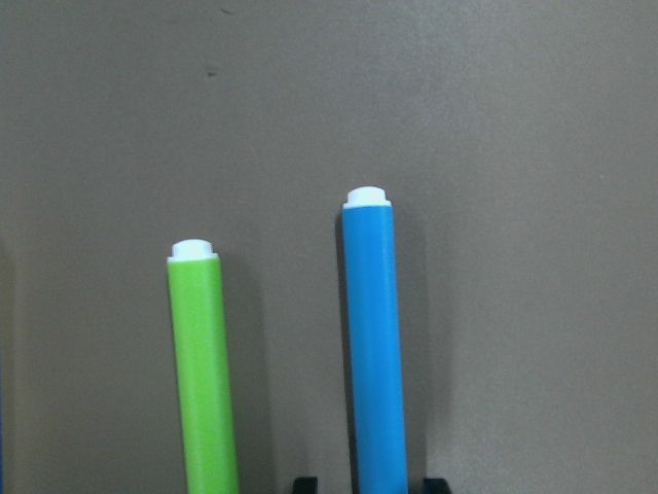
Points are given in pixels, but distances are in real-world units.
**How much is the distance from point column 398, row 438 to point column 265, row 228?**
8.0 centimetres

**How far from point column 181, row 228 is point column 366, row 282?**
6.5 centimetres

**How long would a straight line from point column 64, row 131 to point column 574, row 138 be?**
17.3 centimetres

**depth from camera for point column 149, row 244**
15.8 centimetres

**Let me know the depth of point column 574, row 138.**
16.4 centimetres

**What's the camera's distance to point column 181, row 228?**
15.9 centimetres

**Tell me the distance from the camera to point column 398, row 438.**
14.8 centimetres

**Less than 30 centimetres between the lens and point column 366, row 282? Write 1 for yes and 0 for no.**
1

